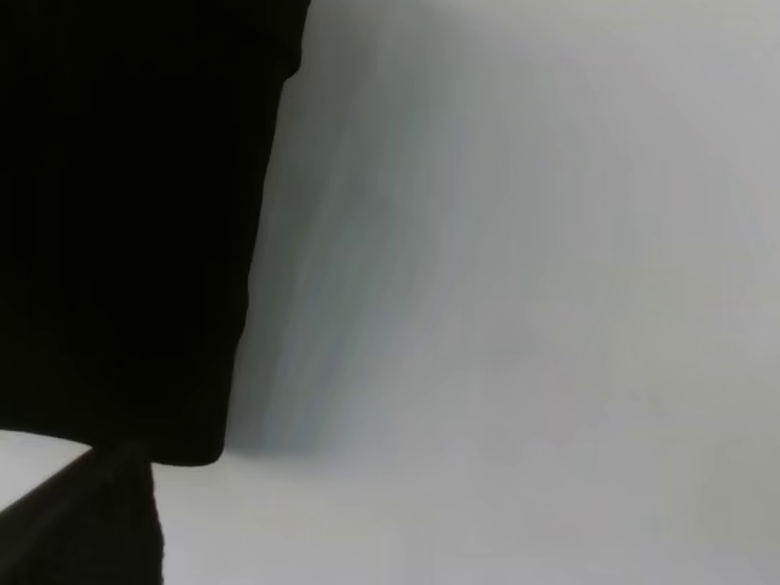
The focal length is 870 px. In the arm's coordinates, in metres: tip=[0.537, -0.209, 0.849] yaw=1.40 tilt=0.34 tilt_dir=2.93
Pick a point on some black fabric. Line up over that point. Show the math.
Black fabric: pixel (196, 5)
Going straight down, the gripper lands at: (468, 330)
Offset right in the picture ≈ -0.067 m
Offset up in the picture ≈ 0.086 m
Picture right, in the arm's axes = (cos(yaw), sin(yaw)) = (cos(1.40), sin(1.40)) = (0.170, 0.985)
Picture up, in the arm's axes = (-sin(yaw), cos(yaw)) = (-0.985, 0.170)
Move = offset right × picture right + offset up × picture up = -0.067 × (0.170, 0.985) + 0.086 × (-0.985, 0.170) = (-0.096, -0.051) m
New position = tip + move = (0.537, -0.209) + (-0.096, -0.051) = (0.441, -0.260) m
Length of the move = √((-0.096)² + (-0.051)²) = 0.109 m
Already lined up (within 0.02 m)? 0.109 ≥ 0.02, so no
